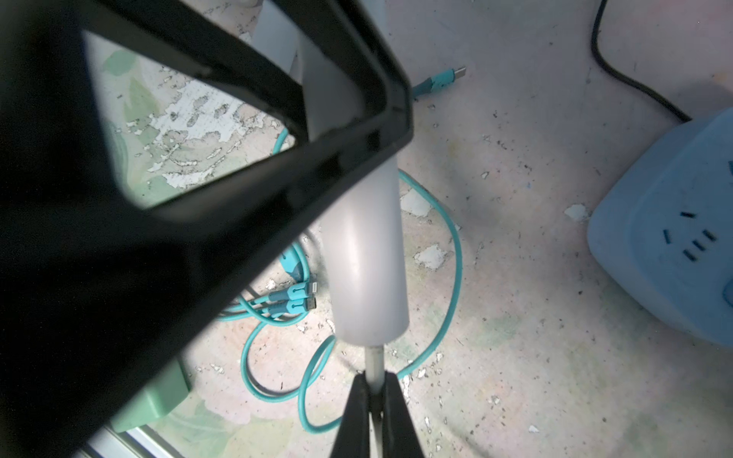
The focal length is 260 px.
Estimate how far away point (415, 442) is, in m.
0.065
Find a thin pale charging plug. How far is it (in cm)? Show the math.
Position in the image: (374, 362)
Edges: (373, 346), (375, 394)
Size in pixels = √((375 - 373)² + (394 - 346)²) = 48 px
Real size ≈ 1.5 cm
Depth = focal length × real size / size in pixels = 260 × 1.5 / 48 = 8.1 cm
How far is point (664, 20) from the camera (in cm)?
15.3
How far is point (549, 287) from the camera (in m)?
0.167
